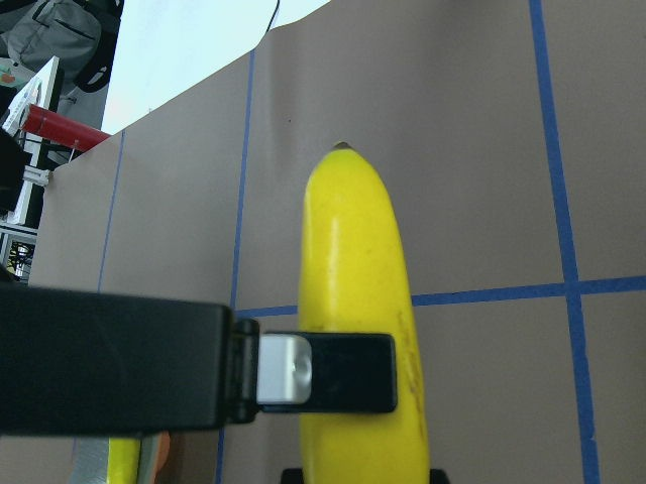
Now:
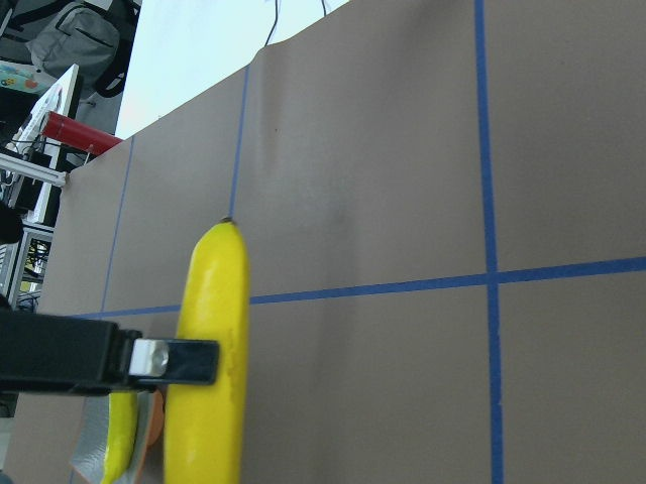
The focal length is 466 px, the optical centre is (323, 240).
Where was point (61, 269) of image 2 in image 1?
[46, 273]
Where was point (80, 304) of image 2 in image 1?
hidden
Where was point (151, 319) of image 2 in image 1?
hidden
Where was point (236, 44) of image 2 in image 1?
[234, 30]
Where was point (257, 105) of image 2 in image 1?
[267, 93]
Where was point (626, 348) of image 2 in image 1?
out of view
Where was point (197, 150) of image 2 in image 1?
[197, 144]
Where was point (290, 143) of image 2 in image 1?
[307, 135]
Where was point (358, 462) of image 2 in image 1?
out of view
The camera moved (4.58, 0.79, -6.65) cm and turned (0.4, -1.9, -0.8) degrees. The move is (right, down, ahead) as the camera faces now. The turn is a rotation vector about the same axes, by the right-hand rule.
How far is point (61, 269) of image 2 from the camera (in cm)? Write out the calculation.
In image 1: (46, 273)
Lens distortion: small
Corrected for the turn = (46, 273) rotated by (-0.4, 1.9, 0.8) degrees = (66, 272)
Shift in x = 66 − 61 = 5 px, too small to triangulate
Estimated depth ≈ 106.9 cm
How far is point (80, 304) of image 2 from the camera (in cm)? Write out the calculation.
In image 1: hidden, so can't triangulate
Estimated depth ≈ 95.7 cm
